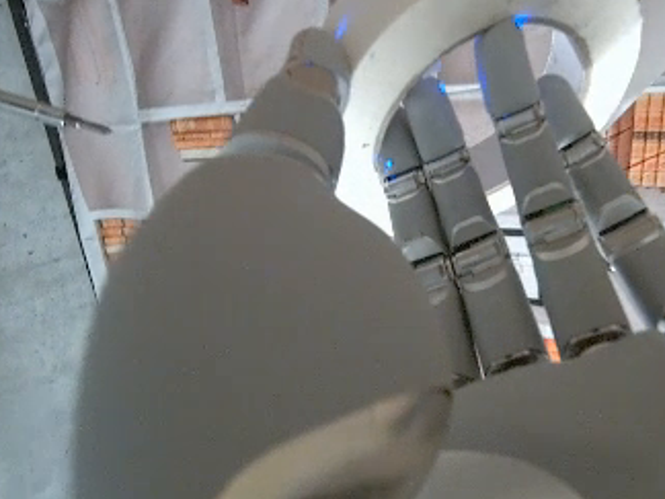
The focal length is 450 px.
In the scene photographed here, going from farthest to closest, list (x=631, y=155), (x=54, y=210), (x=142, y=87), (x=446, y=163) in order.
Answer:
(x=54, y=210)
(x=142, y=87)
(x=631, y=155)
(x=446, y=163)

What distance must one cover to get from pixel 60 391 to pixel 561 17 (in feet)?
4.00

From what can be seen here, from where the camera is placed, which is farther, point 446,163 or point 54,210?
point 54,210

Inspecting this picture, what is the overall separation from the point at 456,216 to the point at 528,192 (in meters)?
0.02

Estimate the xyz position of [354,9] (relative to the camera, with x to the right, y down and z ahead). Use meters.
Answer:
(0.007, -0.058, 0.122)

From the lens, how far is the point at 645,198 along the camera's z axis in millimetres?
465

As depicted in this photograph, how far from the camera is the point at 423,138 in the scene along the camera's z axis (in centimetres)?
13.2

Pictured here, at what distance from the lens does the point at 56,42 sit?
0.89m

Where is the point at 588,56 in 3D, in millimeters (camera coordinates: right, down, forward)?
(82, -57, 133)

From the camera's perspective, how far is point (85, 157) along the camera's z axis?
0.93 m

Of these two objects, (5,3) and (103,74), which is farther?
(5,3)

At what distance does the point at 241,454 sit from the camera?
4.3 cm

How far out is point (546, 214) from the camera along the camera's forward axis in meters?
0.10

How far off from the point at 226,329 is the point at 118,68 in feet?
2.93

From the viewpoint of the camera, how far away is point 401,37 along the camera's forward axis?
4.65 inches

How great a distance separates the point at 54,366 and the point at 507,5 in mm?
1188

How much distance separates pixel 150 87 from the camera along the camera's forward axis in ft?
2.66

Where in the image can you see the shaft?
(33, 109)
